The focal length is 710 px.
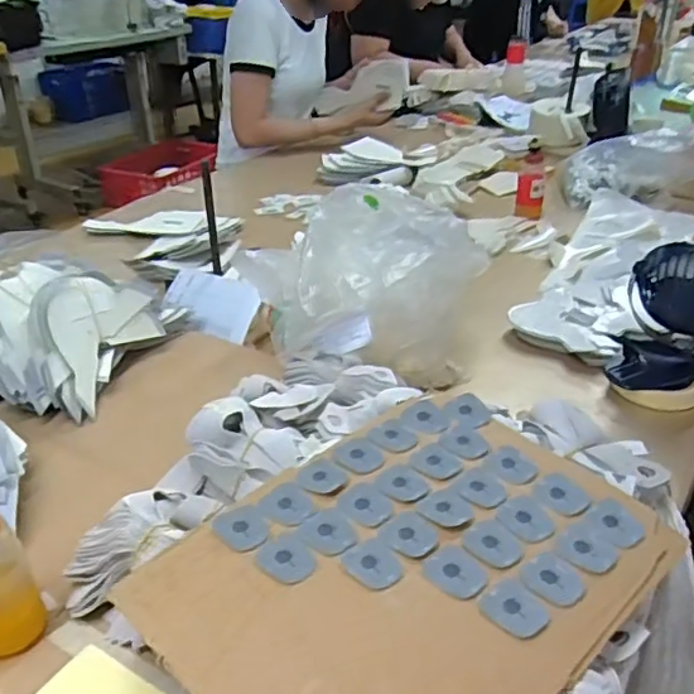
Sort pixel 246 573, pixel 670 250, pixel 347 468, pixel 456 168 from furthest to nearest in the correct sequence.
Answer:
pixel 456 168
pixel 670 250
pixel 347 468
pixel 246 573

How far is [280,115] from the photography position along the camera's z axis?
159.2cm

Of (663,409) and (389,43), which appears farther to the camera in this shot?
(389,43)

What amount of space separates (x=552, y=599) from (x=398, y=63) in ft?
4.417

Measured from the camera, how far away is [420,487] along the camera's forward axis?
1.736ft

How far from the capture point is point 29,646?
0.498 m

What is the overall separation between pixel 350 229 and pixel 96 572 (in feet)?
1.442

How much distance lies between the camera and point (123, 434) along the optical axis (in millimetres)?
695

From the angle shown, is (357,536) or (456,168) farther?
(456,168)

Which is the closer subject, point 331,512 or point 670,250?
point 331,512

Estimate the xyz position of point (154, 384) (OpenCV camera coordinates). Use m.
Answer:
(-0.205, 0.040, 0.753)

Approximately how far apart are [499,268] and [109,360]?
609 mm

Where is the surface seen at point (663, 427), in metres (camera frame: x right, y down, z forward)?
(0.339, 0.086, 0.758)

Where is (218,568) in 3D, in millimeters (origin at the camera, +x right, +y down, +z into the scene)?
(-85, 147, 468)

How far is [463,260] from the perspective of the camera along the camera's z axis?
0.798 m

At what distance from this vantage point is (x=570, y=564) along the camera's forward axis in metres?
0.476

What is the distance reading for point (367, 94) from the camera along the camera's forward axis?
1574 millimetres

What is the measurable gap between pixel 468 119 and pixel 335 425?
4.459 ft

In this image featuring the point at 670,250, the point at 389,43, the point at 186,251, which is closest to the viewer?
the point at 670,250

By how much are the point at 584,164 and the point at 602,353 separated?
2.093ft

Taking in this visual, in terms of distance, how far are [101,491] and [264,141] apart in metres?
1.154

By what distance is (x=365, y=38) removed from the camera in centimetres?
219.1

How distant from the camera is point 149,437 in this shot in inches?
26.92
